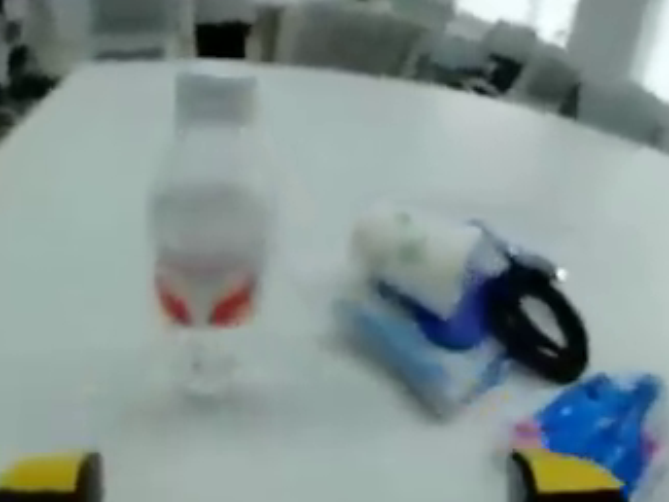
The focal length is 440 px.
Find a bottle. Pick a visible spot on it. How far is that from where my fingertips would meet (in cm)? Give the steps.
Where the fingertips would meet: pixel (291, 447), depth ≈ 12.4 cm
Bottle: pixel (210, 204), depth ≈ 17.3 cm
Ahead = object depth - fingertip depth = 17.3 - 12.4 = 4.9 cm
Right of the fingertips ≈ -3.3 cm
Down from the fingertips ≈ -8.0 cm
Total distance = √(ahead² + right² + down²) = √(4.9² + (-3.3)² + (-8.0)²) = 9.9 cm
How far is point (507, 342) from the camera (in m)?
0.30
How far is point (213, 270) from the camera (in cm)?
18.7
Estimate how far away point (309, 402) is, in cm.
25.7
